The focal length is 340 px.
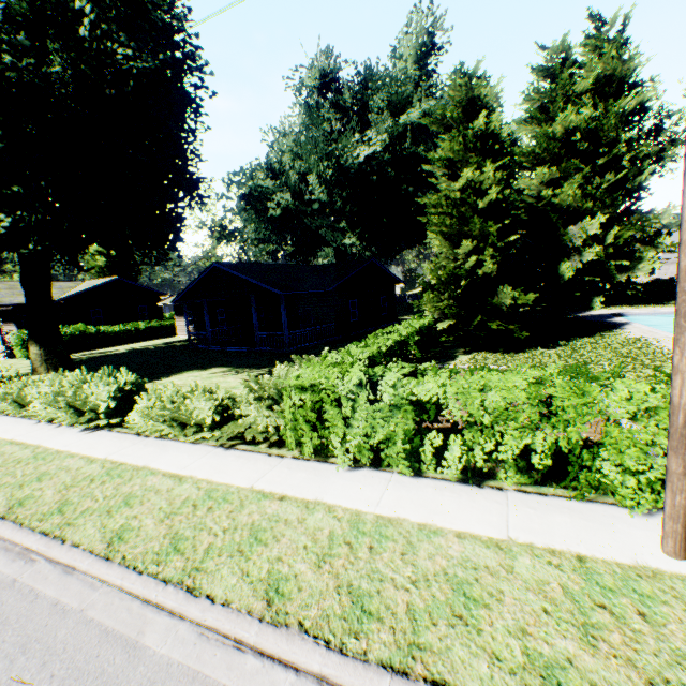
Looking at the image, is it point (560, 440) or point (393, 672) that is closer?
point (393, 672)

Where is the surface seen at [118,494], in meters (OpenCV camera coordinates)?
(-3.92, 2.65, 5.99)

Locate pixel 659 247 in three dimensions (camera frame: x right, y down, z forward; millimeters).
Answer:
(26693, -8085, 28906)

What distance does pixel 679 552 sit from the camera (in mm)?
3742

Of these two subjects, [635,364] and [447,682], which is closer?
[447,682]

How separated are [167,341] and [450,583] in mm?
34243

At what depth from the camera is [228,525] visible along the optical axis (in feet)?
16.1

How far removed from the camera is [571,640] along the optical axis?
3.01 meters

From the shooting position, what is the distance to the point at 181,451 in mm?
7555

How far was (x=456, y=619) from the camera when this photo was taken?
3.29 meters

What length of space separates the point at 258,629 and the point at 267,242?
43.9 m

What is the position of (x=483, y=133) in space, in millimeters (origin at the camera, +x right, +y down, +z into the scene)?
(5865, -8720, 14273)

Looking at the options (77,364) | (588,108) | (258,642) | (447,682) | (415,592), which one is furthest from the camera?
(588,108)

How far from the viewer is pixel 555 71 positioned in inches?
1170

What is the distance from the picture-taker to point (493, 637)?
3.09 m

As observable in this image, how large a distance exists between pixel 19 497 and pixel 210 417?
3462 millimetres

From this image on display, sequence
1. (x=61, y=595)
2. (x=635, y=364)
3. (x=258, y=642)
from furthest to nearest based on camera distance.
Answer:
(x=635, y=364) > (x=61, y=595) > (x=258, y=642)

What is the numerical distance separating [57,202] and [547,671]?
22.8 m

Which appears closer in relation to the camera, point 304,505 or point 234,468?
point 304,505

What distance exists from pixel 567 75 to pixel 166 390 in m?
41.0

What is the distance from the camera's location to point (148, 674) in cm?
312

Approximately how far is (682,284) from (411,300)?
50041 millimetres

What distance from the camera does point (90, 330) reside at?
3119 centimetres
